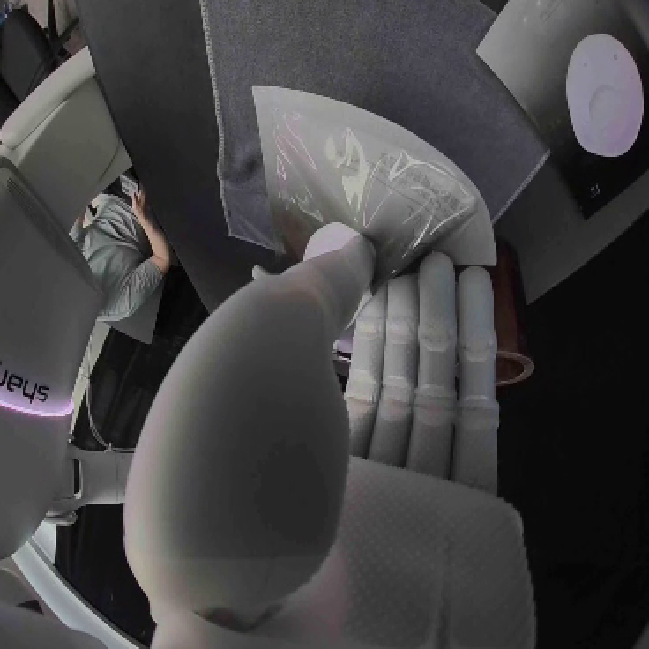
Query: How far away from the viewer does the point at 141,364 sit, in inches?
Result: 50.0
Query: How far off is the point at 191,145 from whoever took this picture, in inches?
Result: 9.2
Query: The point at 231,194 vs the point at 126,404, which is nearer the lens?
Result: point at 231,194
